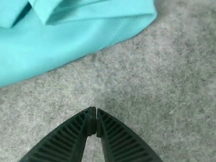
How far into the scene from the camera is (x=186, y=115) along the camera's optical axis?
0.132 metres

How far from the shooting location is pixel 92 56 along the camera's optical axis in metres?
0.142

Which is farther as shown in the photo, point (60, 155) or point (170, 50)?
point (170, 50)

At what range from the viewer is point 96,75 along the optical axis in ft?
0.460

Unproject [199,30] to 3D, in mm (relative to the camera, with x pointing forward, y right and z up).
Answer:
(138, 70, 39)

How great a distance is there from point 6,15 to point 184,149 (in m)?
0.170

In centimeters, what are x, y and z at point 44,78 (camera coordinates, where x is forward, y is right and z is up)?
(14.3, -5.0, 0.2)

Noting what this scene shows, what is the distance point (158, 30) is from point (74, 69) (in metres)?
0.072

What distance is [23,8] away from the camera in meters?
0.144

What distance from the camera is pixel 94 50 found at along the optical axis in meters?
0.140

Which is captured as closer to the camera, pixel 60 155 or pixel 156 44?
pixel 60 155

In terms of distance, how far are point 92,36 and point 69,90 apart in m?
0.045

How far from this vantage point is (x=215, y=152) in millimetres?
127

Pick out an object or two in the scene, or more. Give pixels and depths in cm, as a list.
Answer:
- teal hem (96,23): 12.6 cm

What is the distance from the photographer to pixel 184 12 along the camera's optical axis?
14.0 centimetres

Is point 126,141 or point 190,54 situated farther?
point 190,54

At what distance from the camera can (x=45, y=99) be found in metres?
0.141

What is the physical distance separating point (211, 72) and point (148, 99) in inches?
1.98
